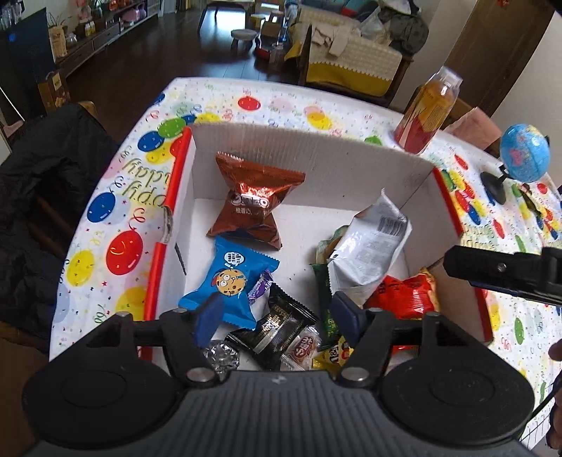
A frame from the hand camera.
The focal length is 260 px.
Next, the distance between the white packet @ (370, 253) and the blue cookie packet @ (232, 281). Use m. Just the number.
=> 0.129
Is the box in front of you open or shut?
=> Open
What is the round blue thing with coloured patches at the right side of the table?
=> A small globe or a ball
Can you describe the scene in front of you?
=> Your black gripper is over an open white box with red edges, which holds an assortment of wrapped snacks and sweets. The box sits on a table covered with a colourful polka-dot cloth, with a bottle behind it. Further back there is a dark floor and another table with a yellow and white cloth.
